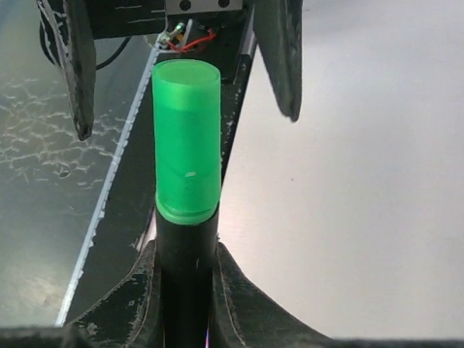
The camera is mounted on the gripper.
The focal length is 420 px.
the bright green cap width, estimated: 1.4 centimetres
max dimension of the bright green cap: 3.8 centimetres
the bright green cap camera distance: 8.7 centimetres
